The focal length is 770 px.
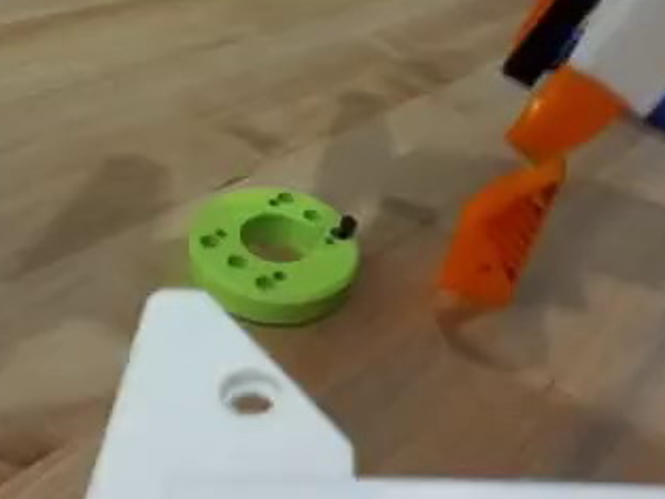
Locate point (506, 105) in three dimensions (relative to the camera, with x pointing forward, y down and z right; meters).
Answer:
(0.599, -0.113, 0.137)

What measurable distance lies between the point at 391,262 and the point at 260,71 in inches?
8.37

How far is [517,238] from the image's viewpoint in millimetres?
394

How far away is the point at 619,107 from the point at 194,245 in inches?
8.17

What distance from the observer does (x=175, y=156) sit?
18.44 inches

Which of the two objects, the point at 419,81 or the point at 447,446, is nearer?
the point at 447,446

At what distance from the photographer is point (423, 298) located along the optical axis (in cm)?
41.4

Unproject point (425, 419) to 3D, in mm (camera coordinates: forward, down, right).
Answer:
(355, 77, 43)

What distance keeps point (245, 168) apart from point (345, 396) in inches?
6.89

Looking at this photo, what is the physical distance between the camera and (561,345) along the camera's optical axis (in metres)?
0.41

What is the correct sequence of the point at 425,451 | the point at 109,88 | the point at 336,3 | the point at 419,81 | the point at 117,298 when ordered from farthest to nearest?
the point at 336,3
the point at 419,81
the point at 109,88
the point at 117,298
the point at 425,451

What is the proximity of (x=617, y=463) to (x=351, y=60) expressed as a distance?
1.214 ft

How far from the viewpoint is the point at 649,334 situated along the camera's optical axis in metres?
0.43

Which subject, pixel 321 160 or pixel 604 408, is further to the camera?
pixel 321 160

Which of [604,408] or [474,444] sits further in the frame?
[604,408]

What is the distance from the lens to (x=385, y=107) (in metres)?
0.56

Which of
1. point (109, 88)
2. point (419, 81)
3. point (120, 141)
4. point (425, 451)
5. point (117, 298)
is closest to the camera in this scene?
point (425, 451)

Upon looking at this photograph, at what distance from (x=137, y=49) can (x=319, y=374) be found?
314 millimetres

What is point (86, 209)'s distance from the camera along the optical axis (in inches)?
16.50

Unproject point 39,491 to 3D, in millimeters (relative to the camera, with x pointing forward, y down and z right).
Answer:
(295, 90, -109)

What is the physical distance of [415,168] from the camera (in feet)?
1.66

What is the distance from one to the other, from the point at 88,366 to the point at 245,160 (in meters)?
0.18

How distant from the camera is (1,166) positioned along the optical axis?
17.01 inches
